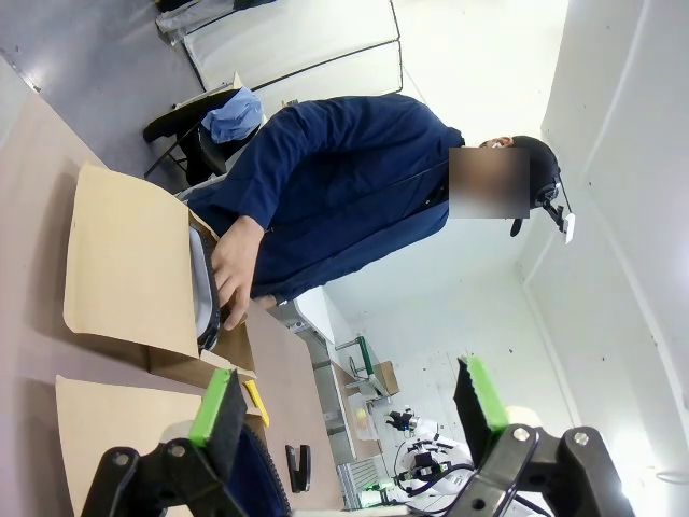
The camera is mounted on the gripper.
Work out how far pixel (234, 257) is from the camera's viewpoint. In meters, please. That's 0.601 m.
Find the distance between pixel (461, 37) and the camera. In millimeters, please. Around 2479 mm.
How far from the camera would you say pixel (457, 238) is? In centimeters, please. I'd say 353.1 cm.
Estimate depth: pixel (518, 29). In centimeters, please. It's roughly 237.9 cm from the lens.
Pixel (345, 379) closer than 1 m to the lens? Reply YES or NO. NO.
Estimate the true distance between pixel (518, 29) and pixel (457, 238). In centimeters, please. ~194.1 cm
